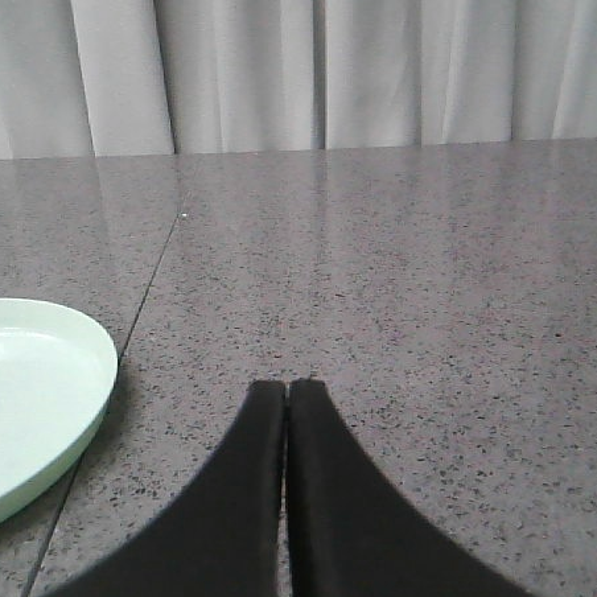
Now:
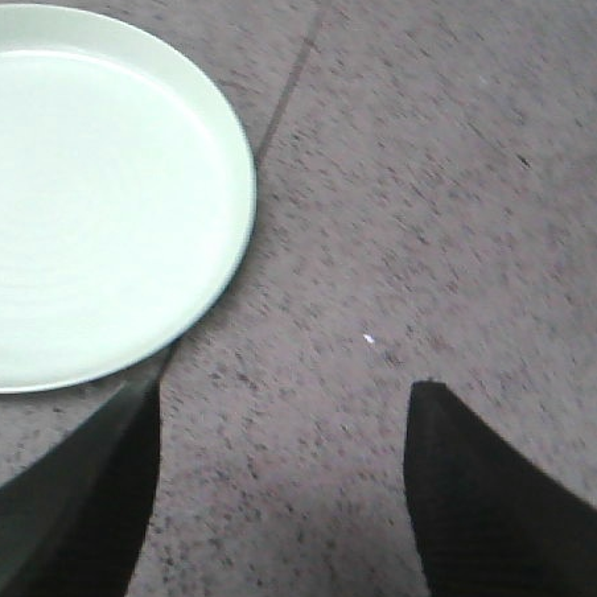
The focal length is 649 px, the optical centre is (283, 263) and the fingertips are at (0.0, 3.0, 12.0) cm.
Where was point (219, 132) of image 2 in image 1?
[91, 348]
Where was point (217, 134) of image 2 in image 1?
[89, 349]
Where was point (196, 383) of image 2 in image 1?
[95, 510]
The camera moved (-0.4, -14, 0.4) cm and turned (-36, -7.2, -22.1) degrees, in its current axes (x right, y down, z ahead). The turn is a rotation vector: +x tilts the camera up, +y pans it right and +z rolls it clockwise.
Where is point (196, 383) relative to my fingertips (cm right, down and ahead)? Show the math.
Match in image 1: (95, 510)
Lens distortion: small
Without the rotation = (95, 510) rotated by (36, 7.2, 22.1) degrees = (185, 24)
Disparity in y = 24 - 383 = -359 px
Pixels from centre = 24 - 263 = -239 px
Depth = (focal length · move down - pixels from centre · move ahead) / disparity = (649 · (-14) - (-239) · 0.4) / (-359) = (-9086 - (-95.6)) / (-359) = -8990.4 / (-359) = 25.0 cm
Right of the camera = (x - centre x) · depth / focal length = (196 - 283) · 25.0 / 649 = -3.4 cm
Down from the camera = (y - centre y) · depth / focal length = (383 - 263) · 25.0 / 649 = 4.6 cm
Offset = (right, down, depth) - fingertips = (-3.4, 4.6, 25.0) - (0.0, 3.0, 12.0) = (-3.4, 1.6, 13.0) cm
If I closed now, would that point be between the fingertips? no
